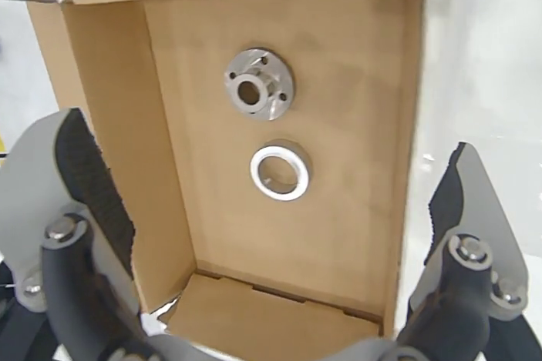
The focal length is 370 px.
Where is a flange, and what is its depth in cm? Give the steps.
Location: (259, 84)
Edge pixels: (246, 50), (274, 118)
Size in pixels = sqrt((274 - 246)**2 + (118 - 50)**2) = 74 px
Actual size ~ 5.5 cm
Distance = focal length * actual size / size in pixels = 370 * 5.5 / 74 = 27.5 cm
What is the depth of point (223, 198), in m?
0.345
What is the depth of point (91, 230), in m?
0.080
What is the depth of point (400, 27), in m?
0.225
